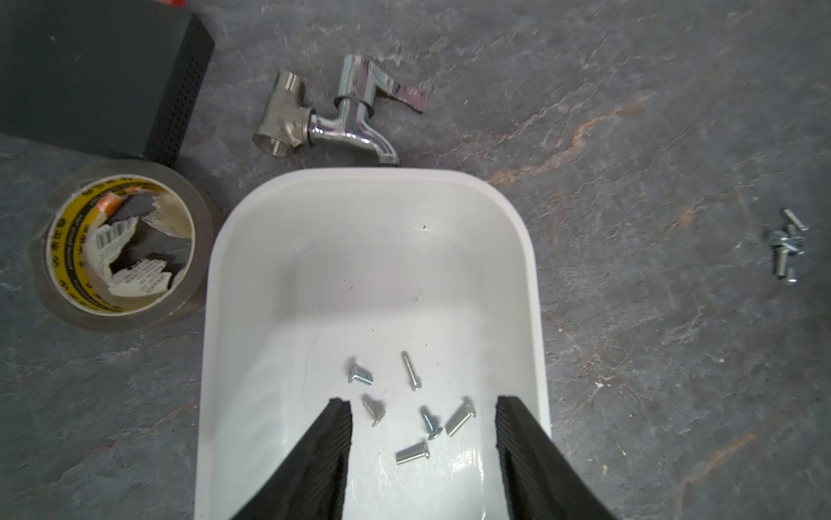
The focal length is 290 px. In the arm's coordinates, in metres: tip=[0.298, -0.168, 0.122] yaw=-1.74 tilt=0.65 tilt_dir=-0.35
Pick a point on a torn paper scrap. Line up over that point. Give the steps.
Torn paper scrap: pixel (111, 233)
Spot straight below the gripper: (398, 359)
Offset right in the picture ≈ -0.185 m
Offset up in the picture ≈ 0.078 m
Picture right, in the arm's axes = (cos(yaw), sin(yaw)) = (cos(-1.74), sin(-1.74)) = (-0.168, -0.986)
Picture up, in the arm's axes = (-sin(yaw), cos(yaw)) = (0.986, -0.168)
Move = offset right * picture right + offset up * picture up = -0.185 * (-0.168, -0.986) + 0.078 * (0.986, -0.168) = (0.108, 0.169) m
Goal = tip + move = (0.298, -0.168) + (0.108, 0.169) = (0.406, 0.001) m
Length of the move = sqrt(0.108^2 + 0.169^2) = 0.201 m
Already lined up (within 0.02 m)? 0.201 >= 0.02, so no
